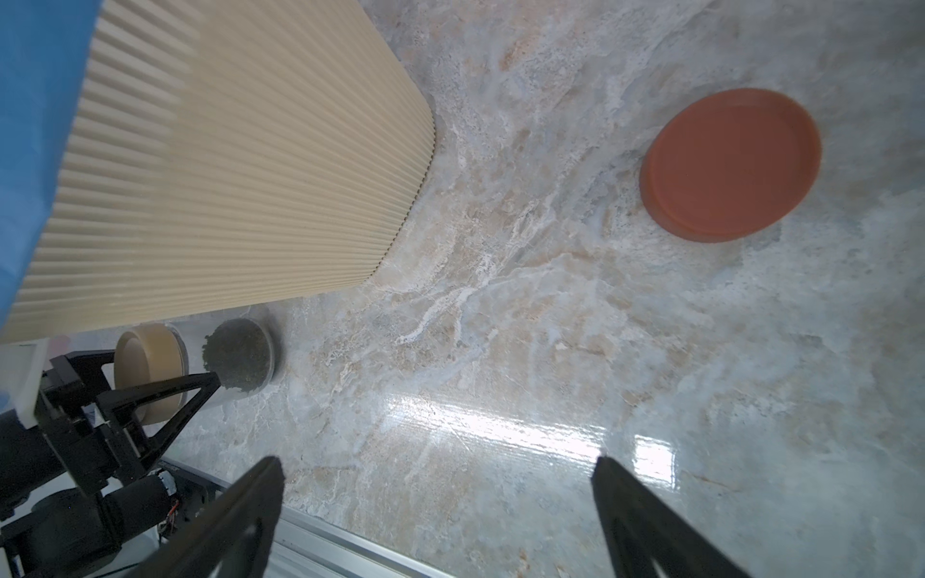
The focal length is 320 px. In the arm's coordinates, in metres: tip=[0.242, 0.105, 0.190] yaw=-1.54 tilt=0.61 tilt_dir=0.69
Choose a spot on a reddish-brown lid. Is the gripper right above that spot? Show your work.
Reddish-brown lid: at (730, 165)
Where the gripper would land: (533, 359)
Gap right in the picture ≈ 0.118 m
Gap up in the picture ≈ 0.122 m
Picture right, in the arm's axes = (cos(yaw), sin(yaw)) = (cos(-1.54), sin(-1.54)) = (0.031, -1.000)
Picture up, in the arm's axes = (-sin(yaw), cos(yaw)) = (1.000, 0.031)
Move = gap right × picture right + gap up × picture up = 0.118 × (0.031, -1.000) + 0.122 × (1.000, 0.031) = (0.126, -0.114) m
Goal = tip + move = (0.242, 0.105) + (0.126, -0.114) = (0.368, -0.009) m
Distance to move = √(0.126² + (-0.114)²) = 0.170 m
Lined up (within 0.02 m)? 0.170 ≥ 0.02, so no
